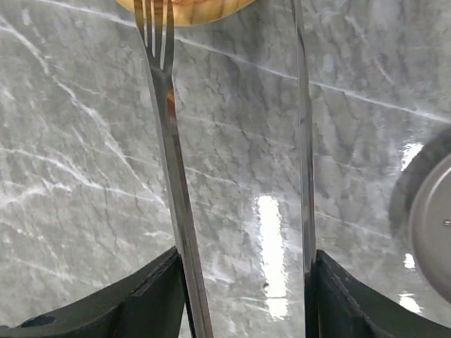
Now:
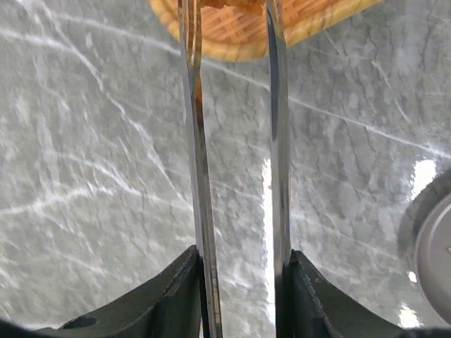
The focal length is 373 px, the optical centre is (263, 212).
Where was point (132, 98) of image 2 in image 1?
[82, 80]
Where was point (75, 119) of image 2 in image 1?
[21, 108]
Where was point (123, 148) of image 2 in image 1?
[78, 137]
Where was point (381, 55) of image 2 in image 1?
[355, 9]
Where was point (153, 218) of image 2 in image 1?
[118, 214]
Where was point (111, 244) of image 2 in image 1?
[75, 246]
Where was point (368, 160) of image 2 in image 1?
[350, 130]
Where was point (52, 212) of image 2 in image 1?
[7, 215]
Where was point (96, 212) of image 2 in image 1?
[55, 211]
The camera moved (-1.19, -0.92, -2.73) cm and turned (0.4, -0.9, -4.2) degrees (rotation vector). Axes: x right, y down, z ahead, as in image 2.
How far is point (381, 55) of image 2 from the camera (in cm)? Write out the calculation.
Match in image 1: (355, 9)
Lens distortion: small
With the camera's turn undone = (355, 9) rotated by (-0.4, 0.9, 4.2) degrees = (375, 19)
Disparity in y = 19 - 55 = -36 px
Pixels from centre = 19 - 212 = -193 px
Depth = (focal length × move down - pixels from centre × move ahead) / disparity = (373 × (-0.92) - (-193) × (-2.73)) / (-36) = (-343.16 - 526.89) / (-36) = -870.05 / (-36) = 24.2 cm
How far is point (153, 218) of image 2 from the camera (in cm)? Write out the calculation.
Match in image 1: (118, 214)
Lens distortion: small
With the camera's turn undone = (118, 214) rotated by (-0.4, 0.9, 4.2) degrees = (125, 206)
Disparity in x = 125 - 153 = -28 px
Pixels from centre = 125 - 263 = -138 px
Depth = (focal length × move right - pixels from centre × move ahead) / disparity = (373 × (-1.19) - (-138) × (-2.73)) / (-28) = (-443.87 - 376.74) / (-28) = -820.61 / (-28) = 29.3 cm
